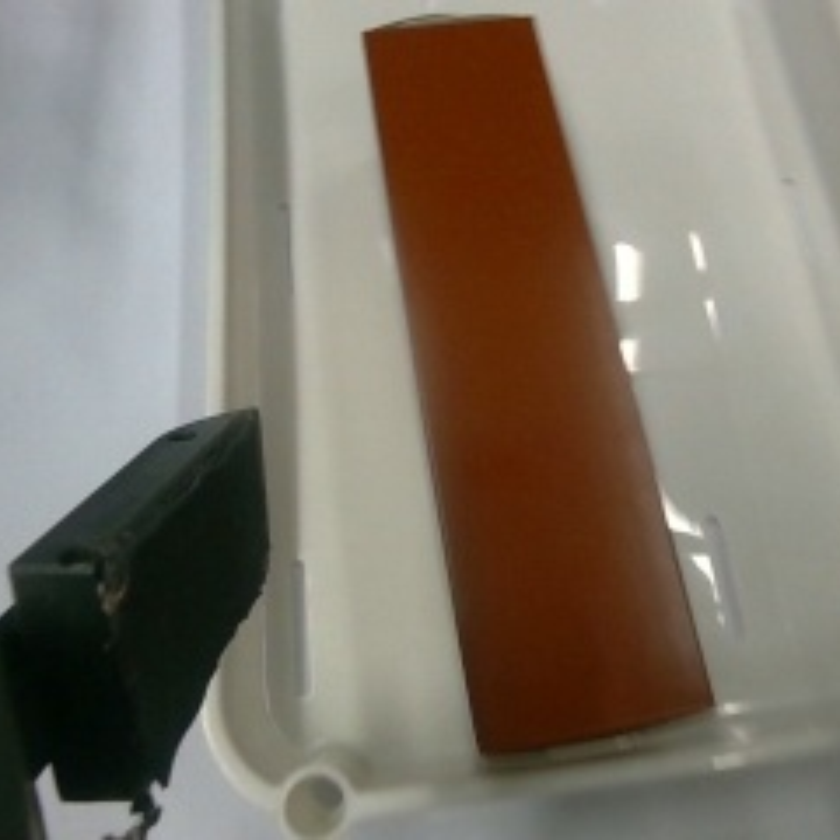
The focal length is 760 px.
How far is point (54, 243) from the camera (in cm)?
23.8
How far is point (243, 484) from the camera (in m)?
0.078
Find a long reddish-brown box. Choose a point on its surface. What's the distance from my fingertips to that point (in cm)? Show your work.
Where the fingertips would meet: at (545, 463), depth ≈ 11.2 cm
Long reddish-brown box: at (582, 656), depth ≈ 15.2 cm
Forward = object depth - fingertip depth = 15.2 - 11.2 = 4.0 cm
Right of the fingertips ≈ 1.1 cm
Down from the fingertips ≈ 4.1 cm
Distance = sqrt(forward^2 + right^2 + down^2) = sqrt(4.0^2 + 1.1^2 + 4.1^2) = 5.8 cm
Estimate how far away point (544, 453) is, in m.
0.166
